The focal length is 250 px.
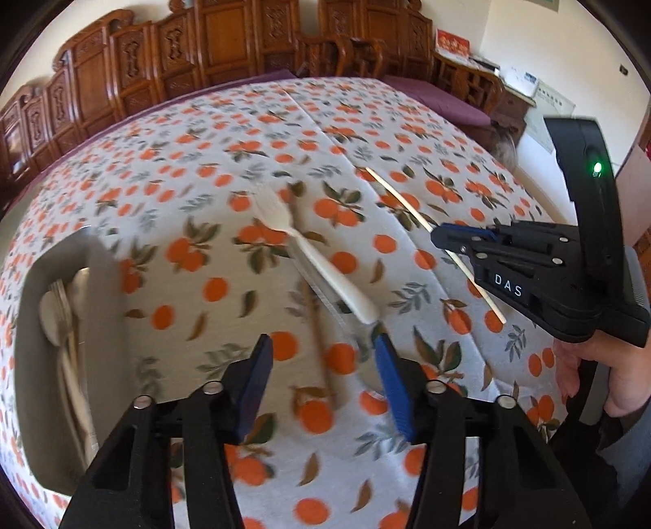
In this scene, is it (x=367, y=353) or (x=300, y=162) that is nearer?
(x=367, y=353)

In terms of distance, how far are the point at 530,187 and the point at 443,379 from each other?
1808mm

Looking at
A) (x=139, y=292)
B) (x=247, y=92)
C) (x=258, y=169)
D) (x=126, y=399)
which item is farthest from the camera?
(x=247, y=92)

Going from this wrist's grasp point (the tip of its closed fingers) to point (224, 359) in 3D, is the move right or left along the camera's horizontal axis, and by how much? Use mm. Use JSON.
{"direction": "left", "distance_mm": 67}

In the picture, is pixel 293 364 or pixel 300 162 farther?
pixel 300 162

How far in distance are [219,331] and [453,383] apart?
0.554 feet

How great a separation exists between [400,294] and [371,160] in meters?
0.184

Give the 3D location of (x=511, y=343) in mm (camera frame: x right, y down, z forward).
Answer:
(159, 57, 166)

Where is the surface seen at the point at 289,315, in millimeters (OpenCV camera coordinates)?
(-25, 27, 171)

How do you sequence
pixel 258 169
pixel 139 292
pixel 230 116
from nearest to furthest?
pixel 139 292 → pixel 258 169 → pixel 230 116

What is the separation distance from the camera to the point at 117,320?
144mm

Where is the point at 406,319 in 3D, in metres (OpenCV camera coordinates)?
(0.059, 0.031, 0.174)

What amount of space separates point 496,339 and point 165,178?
1.291 ft

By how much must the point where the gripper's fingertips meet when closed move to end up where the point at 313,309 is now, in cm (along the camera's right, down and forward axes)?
(-0.8, -1.2, 4.4)

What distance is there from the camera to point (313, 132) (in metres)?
0.315

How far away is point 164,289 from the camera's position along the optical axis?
0.571 ft

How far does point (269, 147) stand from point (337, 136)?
0.316 ft

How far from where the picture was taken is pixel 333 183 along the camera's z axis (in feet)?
0.819

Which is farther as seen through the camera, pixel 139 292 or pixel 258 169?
pixel 258 169

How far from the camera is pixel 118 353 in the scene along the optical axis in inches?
5.04

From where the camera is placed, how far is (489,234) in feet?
0.519

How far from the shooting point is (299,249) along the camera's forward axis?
201 millimetres

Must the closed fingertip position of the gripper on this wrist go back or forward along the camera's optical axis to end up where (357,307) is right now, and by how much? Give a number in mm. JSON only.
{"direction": "forward", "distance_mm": 39}

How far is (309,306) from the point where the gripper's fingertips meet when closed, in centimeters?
4.9

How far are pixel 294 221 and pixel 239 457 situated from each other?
0.624 ft

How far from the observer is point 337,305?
0.177 m

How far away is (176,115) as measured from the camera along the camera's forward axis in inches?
14.74
